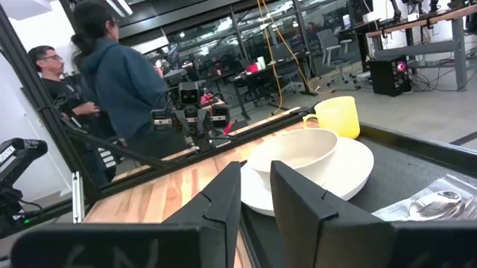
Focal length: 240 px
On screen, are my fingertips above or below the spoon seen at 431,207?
In the 2D image, the fingertips are above the spoon seen at 431,207.
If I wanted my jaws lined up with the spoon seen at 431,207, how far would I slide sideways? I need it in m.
Approximately 0.234 metres right.
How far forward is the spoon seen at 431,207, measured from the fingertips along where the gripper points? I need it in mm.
The spoon seen at 431,207: 155 millimetres.
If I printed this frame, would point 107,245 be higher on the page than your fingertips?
No.
